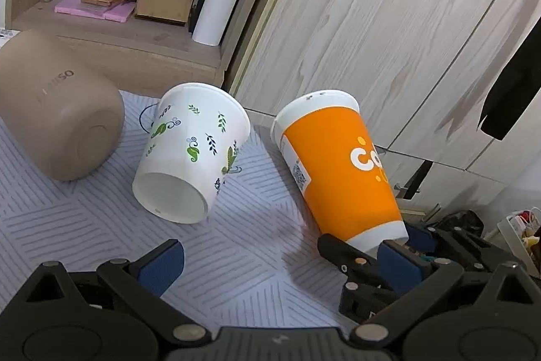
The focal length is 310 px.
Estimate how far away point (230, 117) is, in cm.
21.3
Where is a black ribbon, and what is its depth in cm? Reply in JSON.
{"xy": [518, 86], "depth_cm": 47.0}
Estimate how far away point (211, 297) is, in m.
0.178
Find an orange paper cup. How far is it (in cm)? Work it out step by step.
Pixel: (319, 133)
Edge pixels: (302, 193), (378, 156)
Size in the image = sqrt((378 - 302)**2 + (193 - 156)**2) = 85 px
Actual size ~ 6.7 cm
Distance = focal length * actual size / size in the image = 310 * 6.7 / 85 = 24.4 cm
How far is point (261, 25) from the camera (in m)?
0.471
